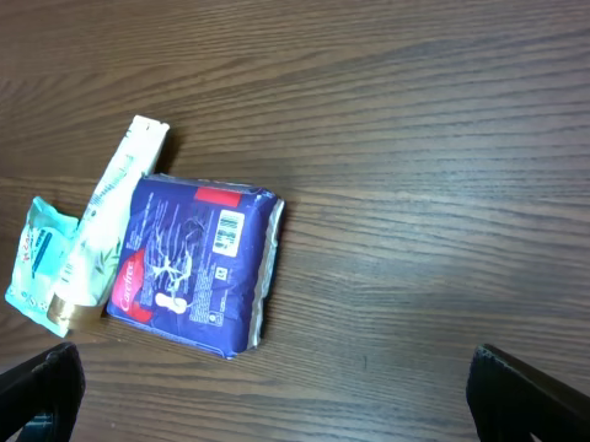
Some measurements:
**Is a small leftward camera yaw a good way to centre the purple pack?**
yes

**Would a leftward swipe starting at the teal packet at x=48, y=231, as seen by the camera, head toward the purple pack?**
no

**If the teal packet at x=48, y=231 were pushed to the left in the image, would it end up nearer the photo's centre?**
no

